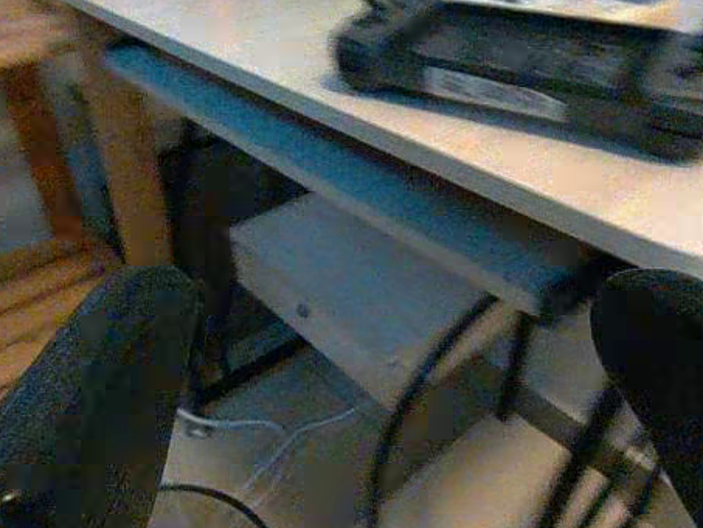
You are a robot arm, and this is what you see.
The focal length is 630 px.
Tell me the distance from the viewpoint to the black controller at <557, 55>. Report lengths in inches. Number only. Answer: 11.6
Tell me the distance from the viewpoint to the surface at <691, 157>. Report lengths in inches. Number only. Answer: 10.3
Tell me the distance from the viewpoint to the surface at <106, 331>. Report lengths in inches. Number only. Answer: 2.9
